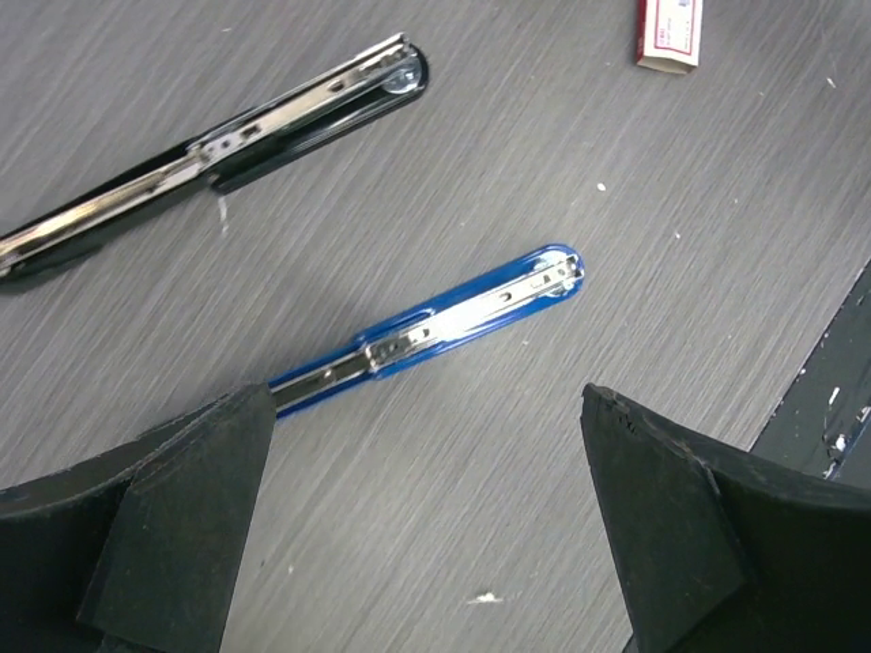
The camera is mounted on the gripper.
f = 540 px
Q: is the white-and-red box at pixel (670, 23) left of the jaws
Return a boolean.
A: false
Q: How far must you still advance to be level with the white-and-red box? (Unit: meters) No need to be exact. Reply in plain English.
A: In the pointing direction, the distance still to close between the jaws and the white-and-red box is 0.29 metres.
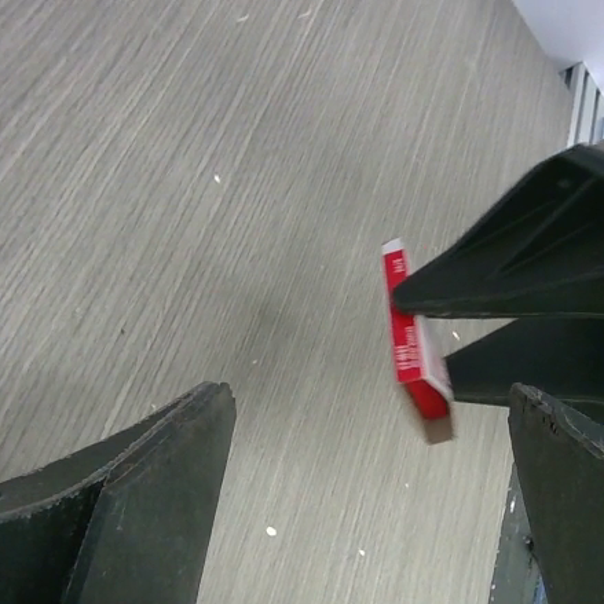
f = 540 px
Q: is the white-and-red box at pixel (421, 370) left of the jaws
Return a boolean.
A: false
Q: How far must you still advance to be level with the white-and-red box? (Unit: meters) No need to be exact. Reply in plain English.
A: In the pointing direction, the distance still to close between the jaws and the white-and-red box is 0.02 metres.
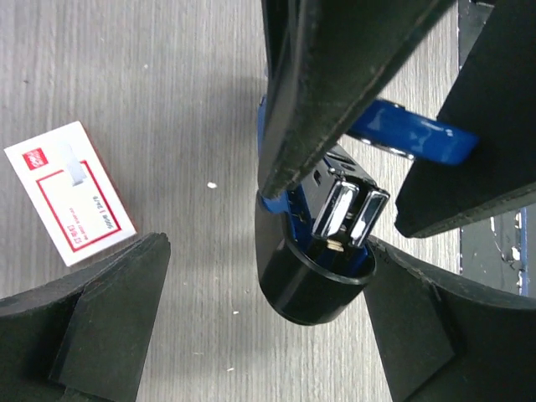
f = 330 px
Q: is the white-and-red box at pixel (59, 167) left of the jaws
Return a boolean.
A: true
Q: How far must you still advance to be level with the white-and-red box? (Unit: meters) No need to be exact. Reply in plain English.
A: In the pointing direction, the distance still to close between the jaws and the white-and-red box is 0.04 metres.
